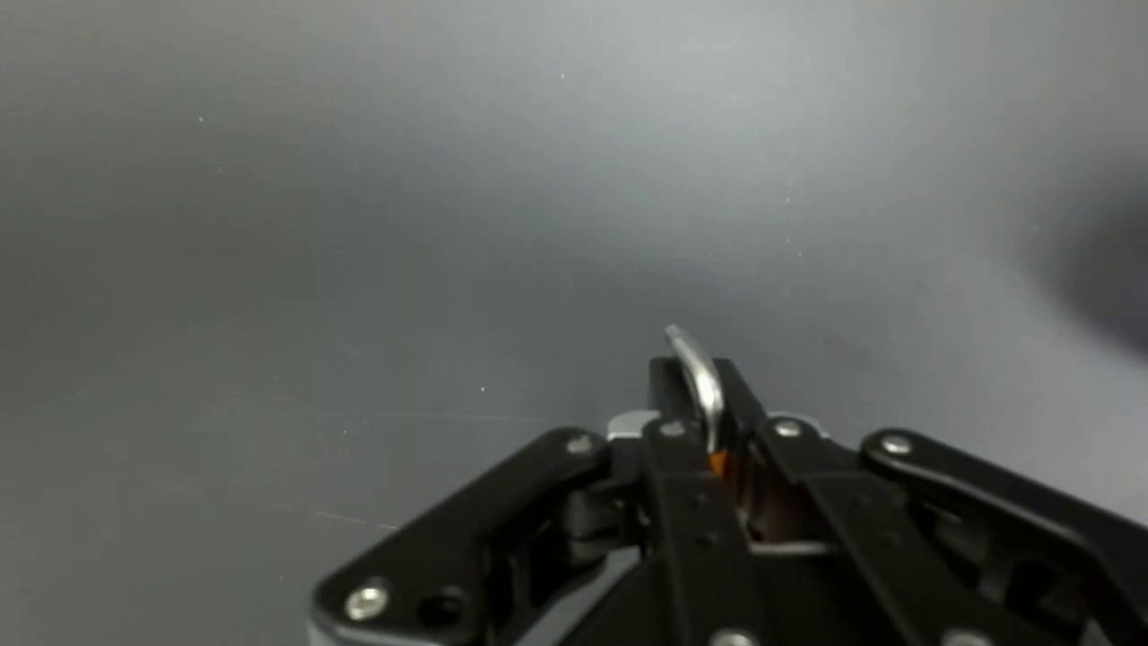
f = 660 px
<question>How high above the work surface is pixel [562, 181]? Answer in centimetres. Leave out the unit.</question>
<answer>0.0</answer>
